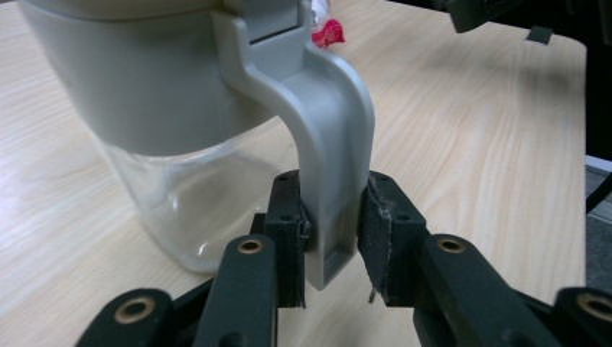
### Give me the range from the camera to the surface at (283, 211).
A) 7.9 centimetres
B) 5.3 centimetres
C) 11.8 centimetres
A

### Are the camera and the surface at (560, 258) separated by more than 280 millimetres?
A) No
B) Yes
A

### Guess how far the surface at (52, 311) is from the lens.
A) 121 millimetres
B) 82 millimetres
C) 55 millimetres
A

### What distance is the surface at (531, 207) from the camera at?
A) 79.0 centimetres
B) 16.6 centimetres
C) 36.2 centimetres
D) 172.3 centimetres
B

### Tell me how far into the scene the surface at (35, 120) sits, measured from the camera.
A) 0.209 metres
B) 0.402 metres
A

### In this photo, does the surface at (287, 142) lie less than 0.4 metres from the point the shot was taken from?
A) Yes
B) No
A

